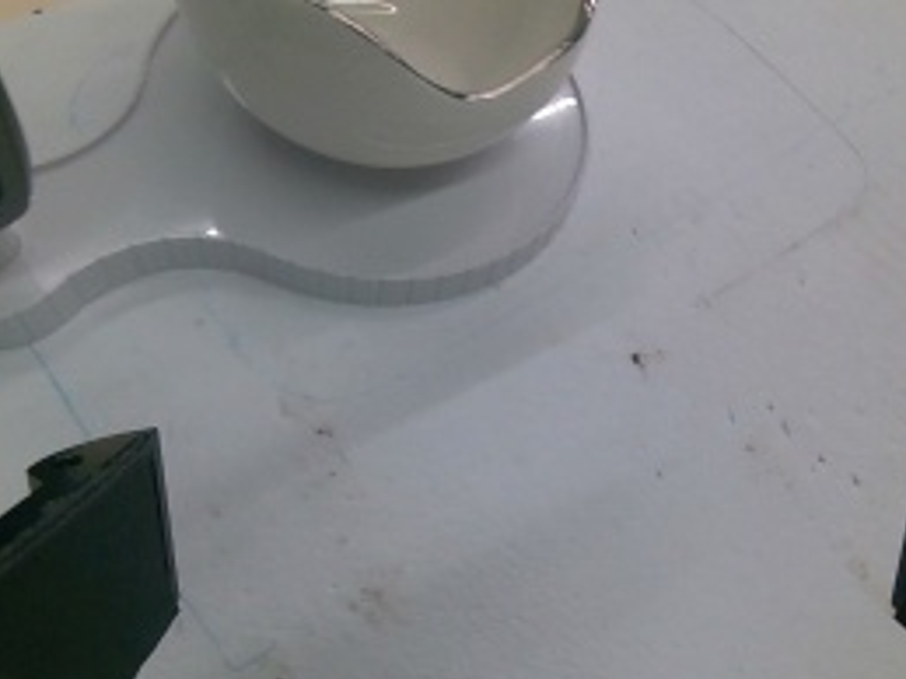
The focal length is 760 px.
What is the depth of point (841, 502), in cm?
26.4
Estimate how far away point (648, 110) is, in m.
0.328
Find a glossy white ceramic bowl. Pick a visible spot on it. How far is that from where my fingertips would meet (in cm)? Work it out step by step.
Where the fingertips would meet: pixel (523, 470), depth ~ 11.4 cm
Glossy white ceramic bowl: pixel (390, 68), depth ~ 20.4 cm
Forward = object depth - fingertip depth = 20.4 - 11.4 = 9.0 cm
Right of the fingertips ~ -2.8 cm
Down from the fingertips ~ -10.2 cm
Distance = sqrt(forward**2 + right**2 + down**2) = sqrt(9.0**2 + (-2.8)**2 + (-10.2)**2) = 13.9 cm
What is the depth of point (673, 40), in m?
0.351
